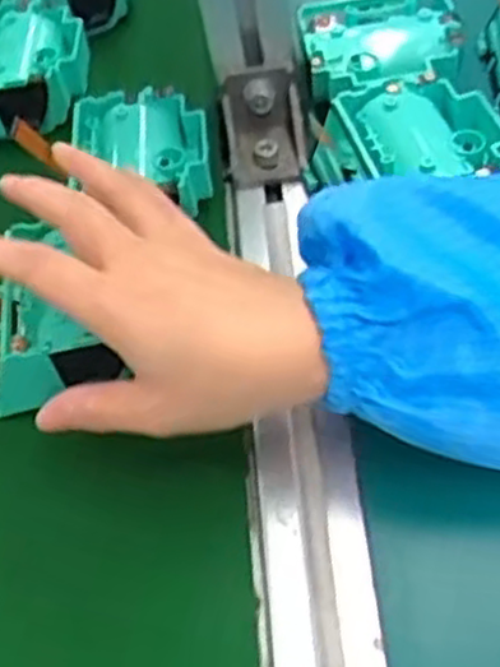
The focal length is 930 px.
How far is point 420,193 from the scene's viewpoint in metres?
0.33

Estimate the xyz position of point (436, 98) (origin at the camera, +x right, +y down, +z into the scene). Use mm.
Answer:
(86, -107, 427)

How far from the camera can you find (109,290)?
0.33 metres

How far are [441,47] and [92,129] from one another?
0.17m

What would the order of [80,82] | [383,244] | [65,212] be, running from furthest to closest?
1. [80,82]
2. [65,212]
3. [383,244]

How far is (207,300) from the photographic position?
0.33m

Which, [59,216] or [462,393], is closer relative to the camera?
[462,393]

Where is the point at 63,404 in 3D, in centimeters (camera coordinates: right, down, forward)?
(-7.1, 2.7, 35.4)

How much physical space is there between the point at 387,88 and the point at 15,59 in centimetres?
20.3

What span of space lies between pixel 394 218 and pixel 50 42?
27.3 cm

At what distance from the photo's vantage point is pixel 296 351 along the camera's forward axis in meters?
0.32

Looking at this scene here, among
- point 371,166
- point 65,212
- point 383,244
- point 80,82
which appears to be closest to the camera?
point 383,244

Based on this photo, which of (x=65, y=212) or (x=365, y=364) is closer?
(x=365, y=364)

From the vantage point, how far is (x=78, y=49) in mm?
504

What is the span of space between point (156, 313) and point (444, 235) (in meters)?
0.10

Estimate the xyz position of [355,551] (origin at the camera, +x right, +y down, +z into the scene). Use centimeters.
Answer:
(3.8, 7.8, 33.2)

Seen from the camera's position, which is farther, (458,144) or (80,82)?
(80,82)

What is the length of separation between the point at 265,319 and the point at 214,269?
0.03 meters

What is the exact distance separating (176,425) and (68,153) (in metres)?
0.12

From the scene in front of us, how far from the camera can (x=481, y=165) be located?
39.7 cm

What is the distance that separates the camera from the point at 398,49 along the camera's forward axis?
44.3cm

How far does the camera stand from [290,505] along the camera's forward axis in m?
0.35

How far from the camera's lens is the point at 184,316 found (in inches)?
12.67
